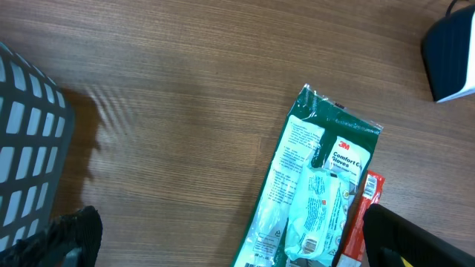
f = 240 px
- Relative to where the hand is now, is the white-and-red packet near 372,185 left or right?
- Right
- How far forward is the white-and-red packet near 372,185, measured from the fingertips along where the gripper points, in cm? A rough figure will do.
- 20 cm
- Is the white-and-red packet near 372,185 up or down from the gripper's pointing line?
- Down
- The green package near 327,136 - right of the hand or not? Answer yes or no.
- Yes
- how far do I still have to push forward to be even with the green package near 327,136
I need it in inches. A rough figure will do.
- 9 in
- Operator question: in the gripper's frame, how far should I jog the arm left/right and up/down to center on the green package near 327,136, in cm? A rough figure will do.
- Right 12 cm, down 7 cm
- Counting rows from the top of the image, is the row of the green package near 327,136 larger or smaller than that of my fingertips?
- Smaller
